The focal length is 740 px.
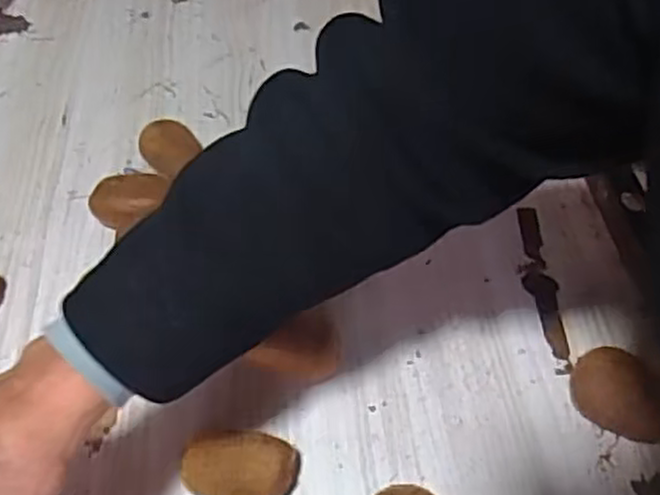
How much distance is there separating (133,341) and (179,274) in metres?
0.038

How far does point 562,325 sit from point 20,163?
496 millimetres

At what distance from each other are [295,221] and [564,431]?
0.298 meters

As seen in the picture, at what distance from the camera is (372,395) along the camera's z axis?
1.773ft

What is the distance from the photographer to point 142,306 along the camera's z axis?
0.343 metres

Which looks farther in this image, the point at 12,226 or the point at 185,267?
the point at 12,226

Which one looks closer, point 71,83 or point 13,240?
point 13,240

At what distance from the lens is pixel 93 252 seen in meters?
0.613

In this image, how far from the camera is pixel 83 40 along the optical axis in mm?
785

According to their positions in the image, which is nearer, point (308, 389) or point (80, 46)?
point (308, 389)

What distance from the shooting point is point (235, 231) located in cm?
34.6

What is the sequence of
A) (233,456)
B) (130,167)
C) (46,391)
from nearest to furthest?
1. (46,391)
2. (233,456)
3. (130,167)

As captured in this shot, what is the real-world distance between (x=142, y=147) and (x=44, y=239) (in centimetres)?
12.0

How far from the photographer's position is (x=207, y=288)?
0.347m

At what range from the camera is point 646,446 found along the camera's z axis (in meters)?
0.526

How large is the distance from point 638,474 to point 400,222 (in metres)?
0.281

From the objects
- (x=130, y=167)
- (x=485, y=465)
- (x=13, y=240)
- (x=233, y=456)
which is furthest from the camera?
(x=130, y=167)

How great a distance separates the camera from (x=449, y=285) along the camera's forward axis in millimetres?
623

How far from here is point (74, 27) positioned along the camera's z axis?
794mm

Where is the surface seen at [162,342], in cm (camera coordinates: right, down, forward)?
(-8.0, 4.5, 34.8)

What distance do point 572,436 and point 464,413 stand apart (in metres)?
0.077

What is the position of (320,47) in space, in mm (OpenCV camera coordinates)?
(-5, -103, 382)

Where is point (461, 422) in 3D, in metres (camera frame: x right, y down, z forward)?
(0.095, 0.127, 0.533)
